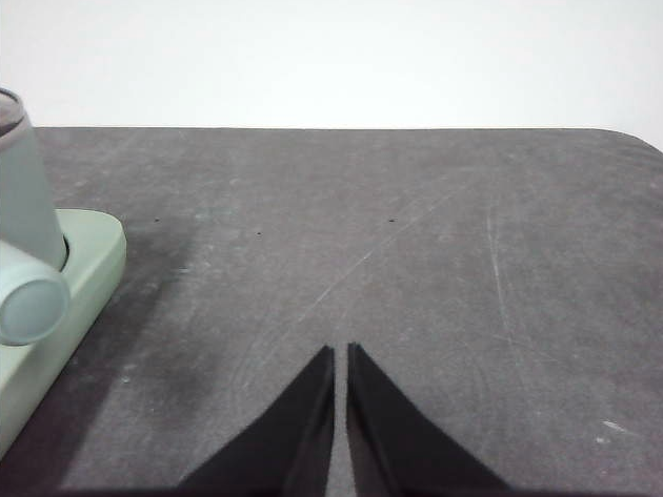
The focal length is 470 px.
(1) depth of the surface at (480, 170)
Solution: approximately 568 millimeters
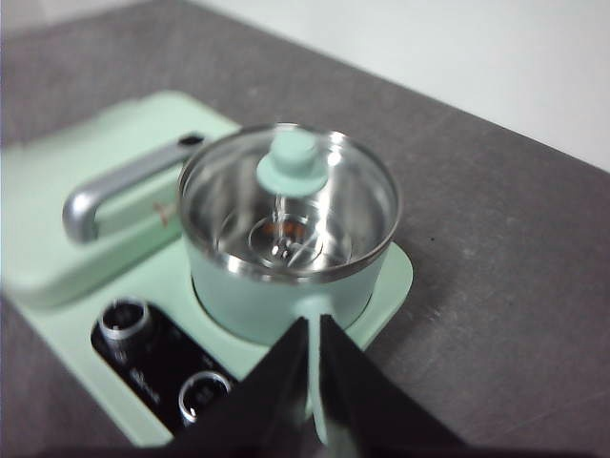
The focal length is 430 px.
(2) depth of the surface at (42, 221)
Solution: approximately 336 millimeters
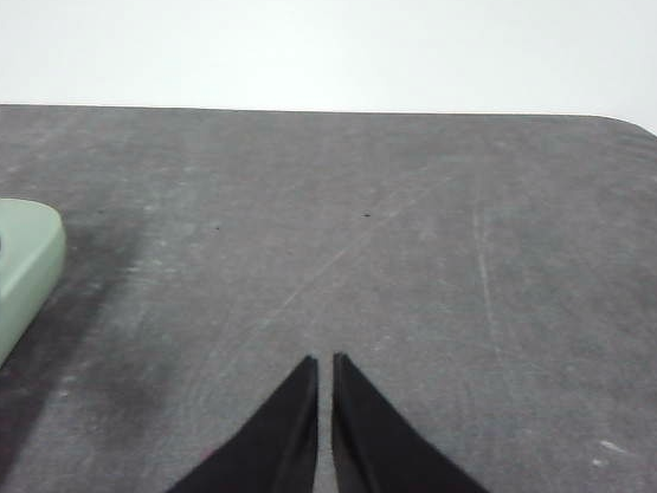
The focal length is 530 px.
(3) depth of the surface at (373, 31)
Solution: approximately 656 millimeters
